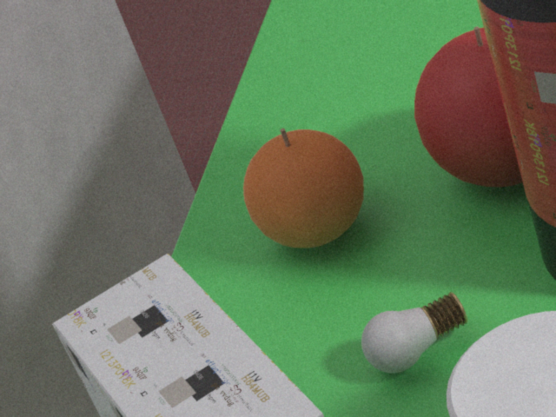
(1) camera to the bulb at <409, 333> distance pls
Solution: 27.8 in
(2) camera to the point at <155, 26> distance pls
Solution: 89.6 in
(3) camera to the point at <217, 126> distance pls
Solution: 79.9 in
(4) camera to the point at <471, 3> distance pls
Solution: 37.1 in
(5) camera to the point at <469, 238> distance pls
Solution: 30.7 in
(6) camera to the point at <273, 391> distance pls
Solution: 24.3 in
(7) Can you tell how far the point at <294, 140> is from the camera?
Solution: 31.0 in
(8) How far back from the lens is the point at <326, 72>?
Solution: 36.7 in
